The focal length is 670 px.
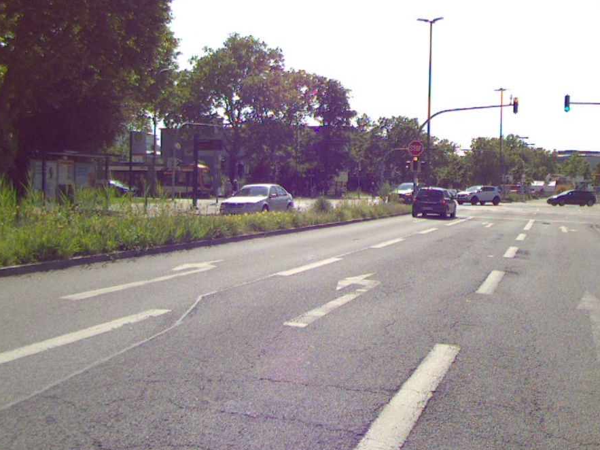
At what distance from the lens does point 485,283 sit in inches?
399

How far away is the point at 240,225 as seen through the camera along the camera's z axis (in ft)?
54.9

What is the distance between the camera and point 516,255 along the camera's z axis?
1442 centimetres

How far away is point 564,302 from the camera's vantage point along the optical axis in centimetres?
868

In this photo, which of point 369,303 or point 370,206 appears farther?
point 370,206

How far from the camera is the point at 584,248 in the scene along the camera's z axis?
55.6 ft

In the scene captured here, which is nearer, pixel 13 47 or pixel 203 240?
pixel 203 240

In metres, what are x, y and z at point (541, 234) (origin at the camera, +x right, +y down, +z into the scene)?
(7.71, 0.27, 21.26)

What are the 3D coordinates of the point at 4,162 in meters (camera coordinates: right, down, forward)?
(-14.78, -3.00, 33.65)

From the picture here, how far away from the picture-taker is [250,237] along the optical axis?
1564 cm

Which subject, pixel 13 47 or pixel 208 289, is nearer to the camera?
pixel 208 289

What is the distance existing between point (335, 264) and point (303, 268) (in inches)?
37.3

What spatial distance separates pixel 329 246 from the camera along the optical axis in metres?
14.8

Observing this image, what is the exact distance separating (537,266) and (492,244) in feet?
13.8

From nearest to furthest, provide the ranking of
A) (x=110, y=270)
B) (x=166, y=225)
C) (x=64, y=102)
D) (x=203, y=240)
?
(x=110, y=270)
(x=166, y=225)
(x=203, y=240)
(x=64, y=102)

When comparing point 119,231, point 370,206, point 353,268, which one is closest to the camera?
point 353,268

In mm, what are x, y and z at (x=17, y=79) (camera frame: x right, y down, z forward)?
(-14007, -6947, 33127)

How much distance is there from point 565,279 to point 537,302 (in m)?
2.61

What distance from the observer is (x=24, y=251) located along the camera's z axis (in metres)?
9.88

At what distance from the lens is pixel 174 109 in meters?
76.2

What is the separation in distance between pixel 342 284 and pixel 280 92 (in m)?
71.3

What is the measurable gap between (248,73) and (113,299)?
6919 cm

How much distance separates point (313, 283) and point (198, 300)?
2225mm
